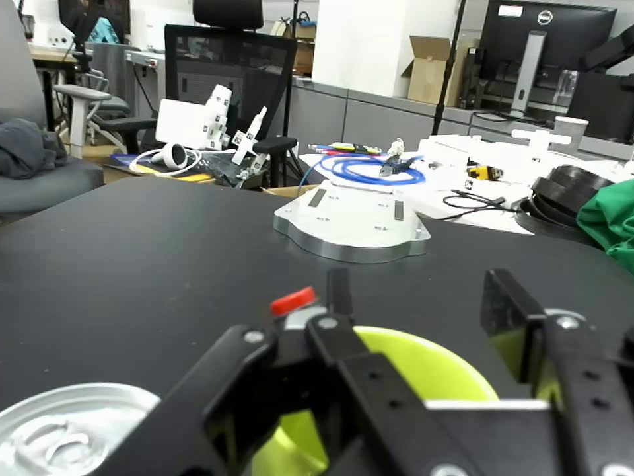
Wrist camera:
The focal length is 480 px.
- what's the real distance point (521, 30) to point (82, 260)
In centimeters, please. Answer in JSON.
- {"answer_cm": 227}
- How far does point (625, 171) sit from point (402, 33) (centimeters)? Answer in JSON.
- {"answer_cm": 169}
- is point (59, 154) closer than 300 centimetres to the camera
Answer in JSON.
- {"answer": true}
- Let me check the distance from point (376, 176) to point (585, 151). In centimeters, please. Answer in JSON.
- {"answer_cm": 123}
